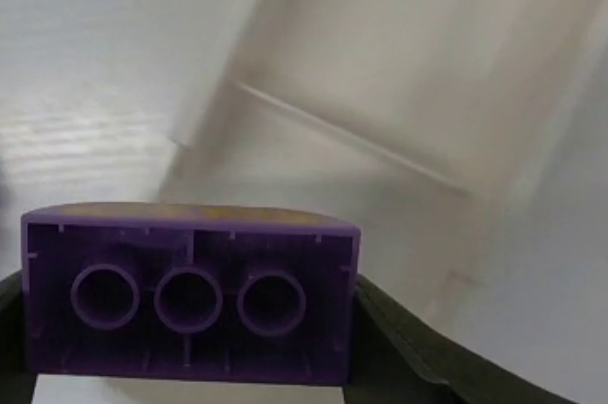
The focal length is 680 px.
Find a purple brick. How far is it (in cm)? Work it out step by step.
Location: (168, 292)
Edge pixels: (25, 286), (351, 299)
Size in the image = sqrt((351 - 25)^2 + (299 - 286)^2) = 326 px
True size: about 6.0 cm
Distance from the camera = focal length * true size / size in the image = 680 * 6.0 / 326 = 12.5 cm
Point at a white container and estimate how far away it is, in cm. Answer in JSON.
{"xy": [394, 90], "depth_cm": 24.2}
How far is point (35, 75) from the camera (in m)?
0.25
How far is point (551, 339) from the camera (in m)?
0.25
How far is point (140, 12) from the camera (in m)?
0.25
